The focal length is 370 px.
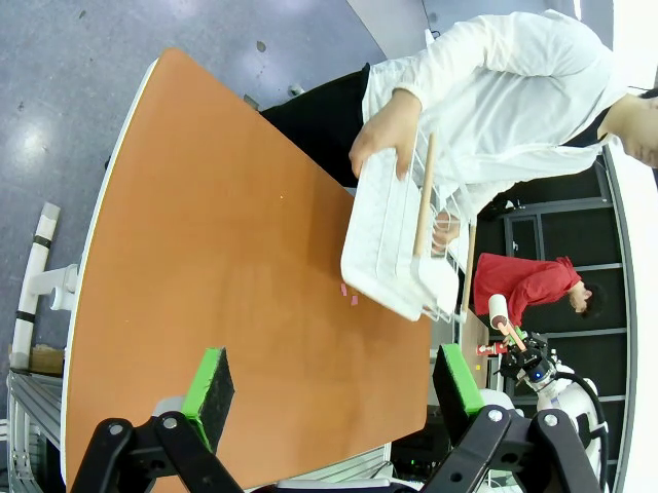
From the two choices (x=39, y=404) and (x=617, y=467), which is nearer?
(x=39, y=404)

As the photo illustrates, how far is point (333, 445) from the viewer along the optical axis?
0.687 meters

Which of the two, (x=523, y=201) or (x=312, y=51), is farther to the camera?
(x=523, y=201)

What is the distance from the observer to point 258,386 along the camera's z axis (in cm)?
53.3

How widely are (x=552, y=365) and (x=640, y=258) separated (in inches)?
139.71

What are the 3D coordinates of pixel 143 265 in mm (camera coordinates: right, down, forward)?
(-212, 15, 391)

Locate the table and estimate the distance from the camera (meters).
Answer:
(225, 267), 0.505 meters

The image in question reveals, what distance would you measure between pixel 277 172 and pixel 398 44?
3584 mm

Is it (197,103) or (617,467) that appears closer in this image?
(197,103)

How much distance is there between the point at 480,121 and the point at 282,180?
1.637 feet

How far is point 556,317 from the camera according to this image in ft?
12.394

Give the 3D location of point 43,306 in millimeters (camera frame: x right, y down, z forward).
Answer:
(-908, 174, 934)

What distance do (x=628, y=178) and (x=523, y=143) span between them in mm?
4057

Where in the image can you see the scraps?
(354,299)

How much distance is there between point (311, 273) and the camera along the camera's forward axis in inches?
26.82

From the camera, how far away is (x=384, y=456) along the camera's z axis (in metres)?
1.113

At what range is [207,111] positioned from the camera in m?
0.493

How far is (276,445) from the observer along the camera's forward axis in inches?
21.48

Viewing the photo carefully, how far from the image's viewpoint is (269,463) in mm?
524
